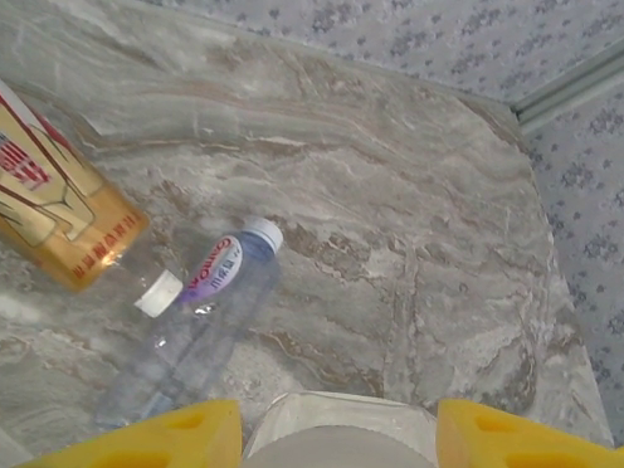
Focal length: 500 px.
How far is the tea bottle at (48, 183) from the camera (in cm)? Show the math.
Actual size ≈ 6.2 cm
Edges: (2, 235), (77, 151)
Size in the image = √((77 − 2)² + (235 − 151)²) = 113 px
Depth = focal length × actual size / size in the image = 500 × 6.2 / 113 = 27.4 cm
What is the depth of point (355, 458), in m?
0.075
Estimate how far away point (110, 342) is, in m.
0.329
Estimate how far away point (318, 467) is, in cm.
7.3
